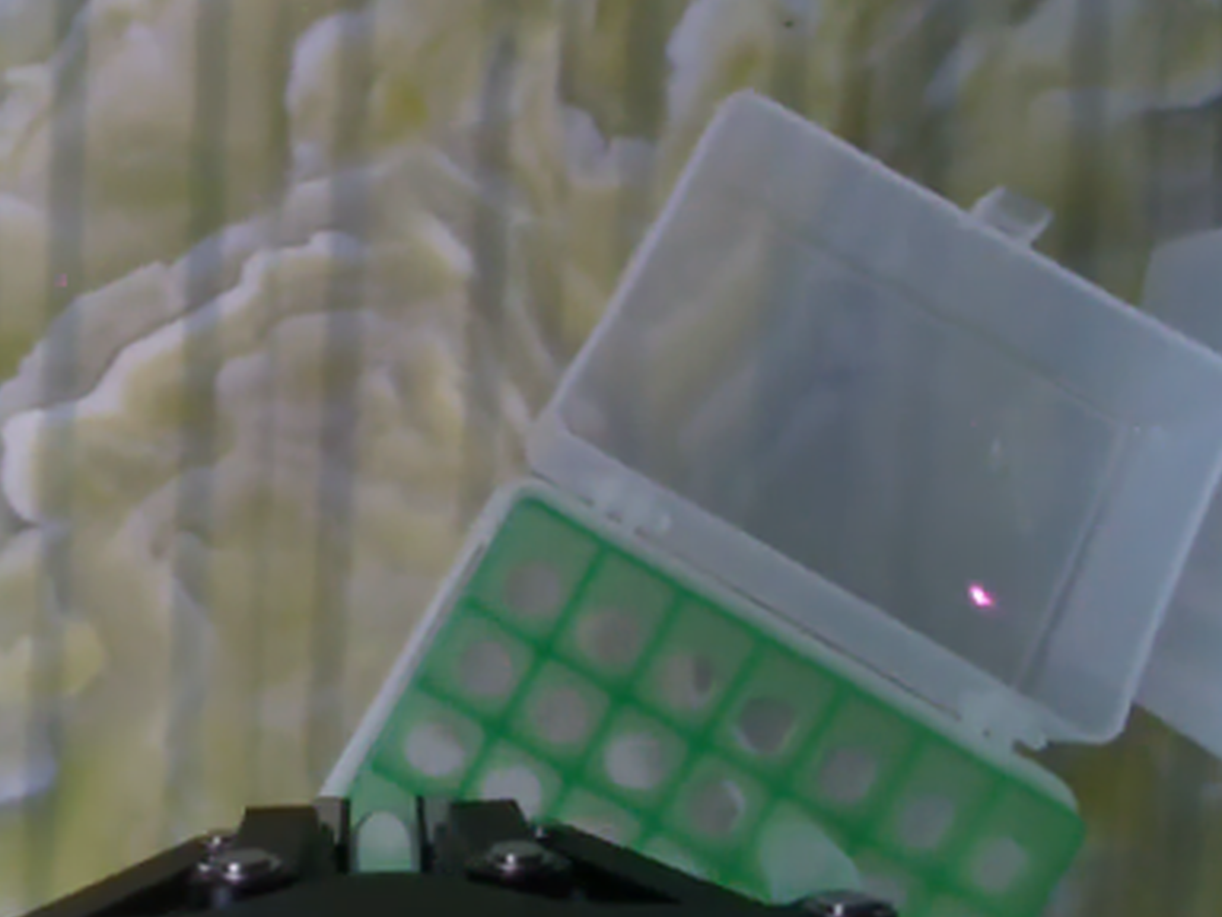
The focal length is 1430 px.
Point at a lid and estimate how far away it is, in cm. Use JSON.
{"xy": [867, 412], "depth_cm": 39.0}
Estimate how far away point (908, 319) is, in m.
0.390
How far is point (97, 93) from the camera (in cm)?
39.8
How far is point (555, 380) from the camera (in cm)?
39.6
